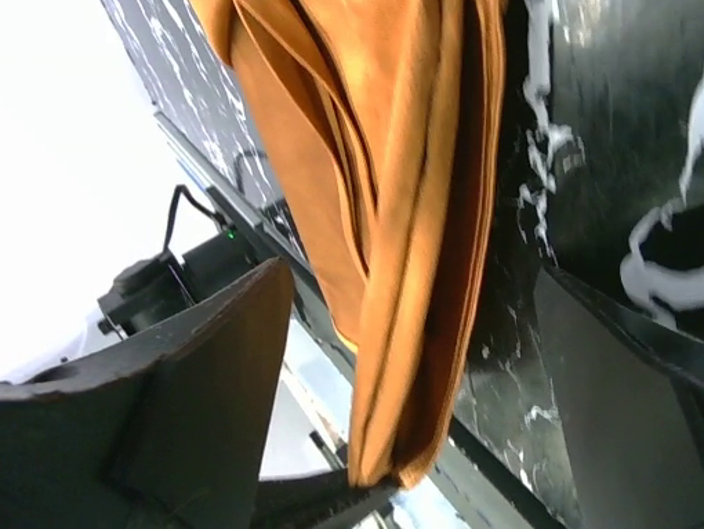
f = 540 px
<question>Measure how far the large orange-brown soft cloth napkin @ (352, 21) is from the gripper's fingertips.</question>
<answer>About 6.8 cm.</answer>
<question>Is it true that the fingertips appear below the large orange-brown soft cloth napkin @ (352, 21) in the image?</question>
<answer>Yes.</answer>
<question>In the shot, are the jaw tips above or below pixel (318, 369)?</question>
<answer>Above.</answer>
